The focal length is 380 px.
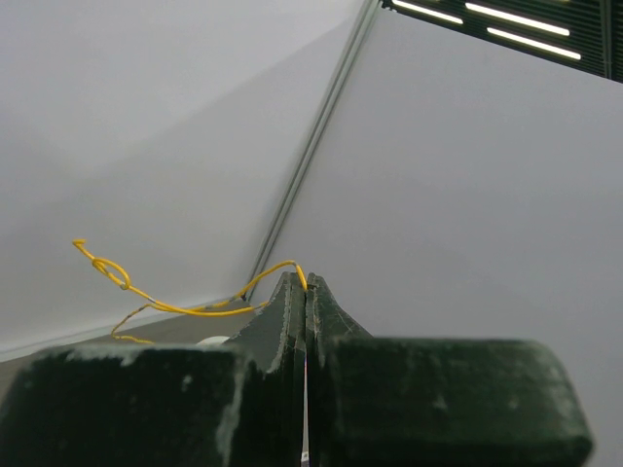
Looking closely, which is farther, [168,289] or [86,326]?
[168,289]

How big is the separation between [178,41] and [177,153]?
0.716ft

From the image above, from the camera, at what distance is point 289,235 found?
1.162 m

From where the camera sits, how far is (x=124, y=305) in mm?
923

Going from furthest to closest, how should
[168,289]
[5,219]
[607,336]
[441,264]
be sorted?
1. [168,289]
2. [441,264]
3. [607,336]
4. [5,219]

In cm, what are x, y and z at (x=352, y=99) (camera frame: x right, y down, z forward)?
(10.6, -35.8, 100.5)

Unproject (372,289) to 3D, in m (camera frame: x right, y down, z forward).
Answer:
(0.155, 0.139, 0.990)

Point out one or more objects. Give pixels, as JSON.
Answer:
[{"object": "cable", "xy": [195, 309]}]

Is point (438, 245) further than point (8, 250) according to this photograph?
Yes

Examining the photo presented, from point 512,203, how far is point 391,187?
276 millimetres

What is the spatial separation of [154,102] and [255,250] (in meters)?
0.587

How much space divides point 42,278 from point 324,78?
31.06 inches

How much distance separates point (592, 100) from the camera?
2.251 feet

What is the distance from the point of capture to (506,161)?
777 millimetres

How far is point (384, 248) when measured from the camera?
963mm

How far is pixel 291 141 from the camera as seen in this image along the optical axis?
3.412 ft

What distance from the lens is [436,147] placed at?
0.867 m

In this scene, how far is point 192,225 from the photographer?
943mm
